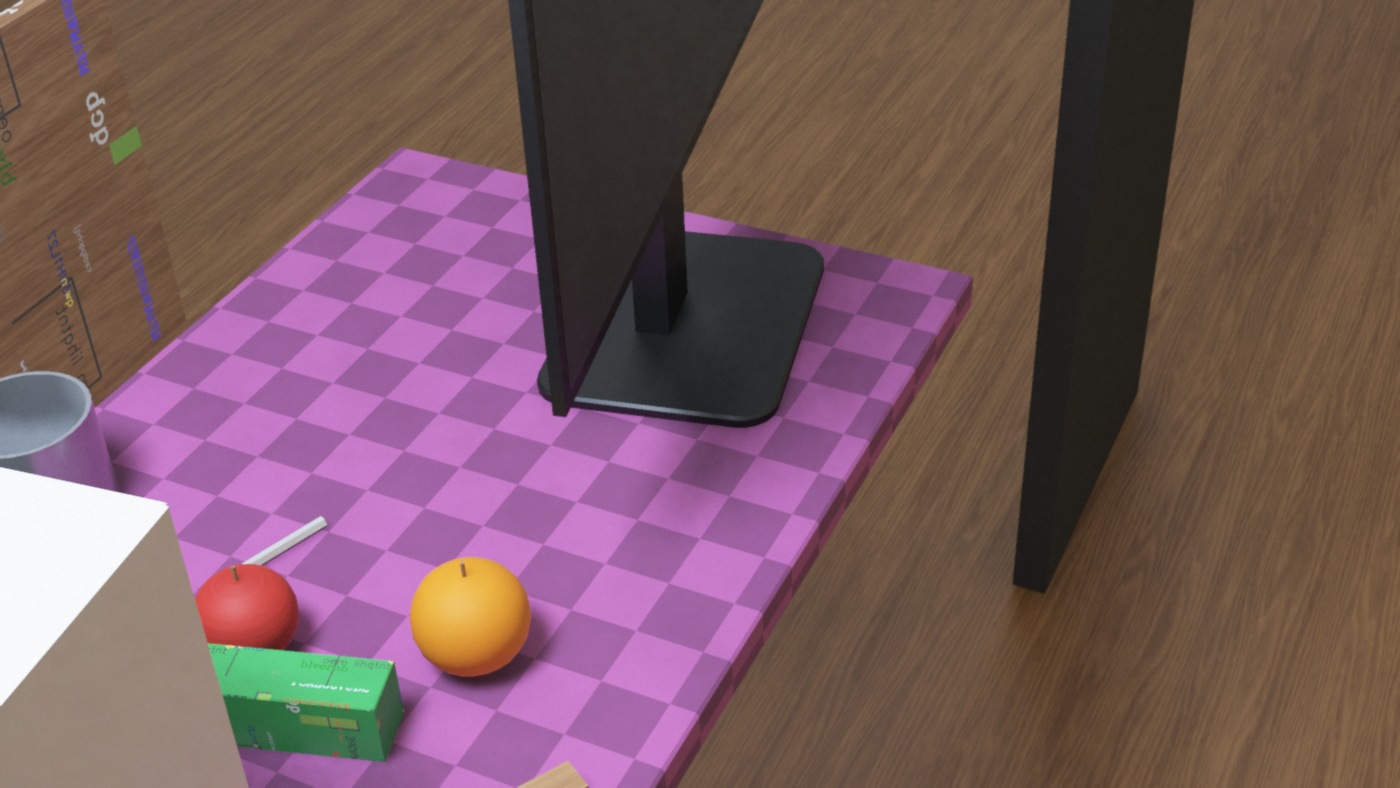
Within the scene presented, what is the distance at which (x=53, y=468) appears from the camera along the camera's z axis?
43.22 inches

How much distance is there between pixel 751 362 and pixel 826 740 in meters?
0.996

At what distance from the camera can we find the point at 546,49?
35.16 inches

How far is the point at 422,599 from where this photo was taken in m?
1.007

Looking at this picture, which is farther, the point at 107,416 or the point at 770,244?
the point at 770,244

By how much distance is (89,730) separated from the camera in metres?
0.703

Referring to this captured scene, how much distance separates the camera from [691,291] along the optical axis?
4.322 feet

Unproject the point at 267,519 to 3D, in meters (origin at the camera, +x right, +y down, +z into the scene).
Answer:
(-0.276, 0.080, 1.148)

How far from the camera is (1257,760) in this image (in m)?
2.089

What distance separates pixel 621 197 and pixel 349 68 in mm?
2614

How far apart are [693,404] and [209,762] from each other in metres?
0.491

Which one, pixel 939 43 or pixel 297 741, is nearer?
pixel 297 741

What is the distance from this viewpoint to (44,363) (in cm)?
163.3

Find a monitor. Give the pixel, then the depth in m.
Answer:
[608, 199], 1.038 m

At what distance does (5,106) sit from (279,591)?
27.35 inches

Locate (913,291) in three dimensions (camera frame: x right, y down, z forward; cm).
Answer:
(15.7, -7.5, 132.5)

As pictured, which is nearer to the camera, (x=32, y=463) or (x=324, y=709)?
(x=324, y=709)

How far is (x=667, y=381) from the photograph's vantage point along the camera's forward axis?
1232mm
